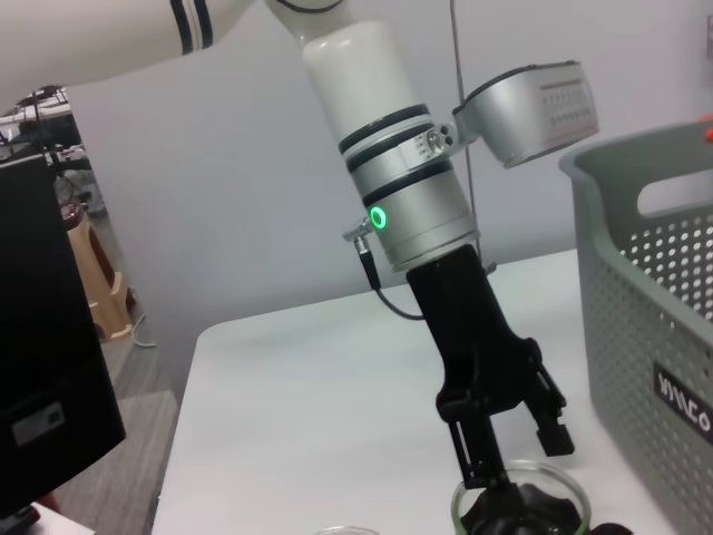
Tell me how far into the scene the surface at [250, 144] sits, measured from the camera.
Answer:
27.9 inches.
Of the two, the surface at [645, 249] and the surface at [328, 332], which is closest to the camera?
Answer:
The surface at [645, 249].
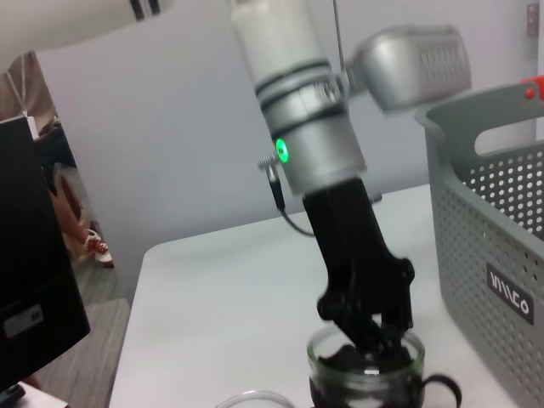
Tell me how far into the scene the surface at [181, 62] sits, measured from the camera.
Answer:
27.1 inches.
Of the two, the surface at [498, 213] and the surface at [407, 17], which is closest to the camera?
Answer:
The surface at [498, 213].
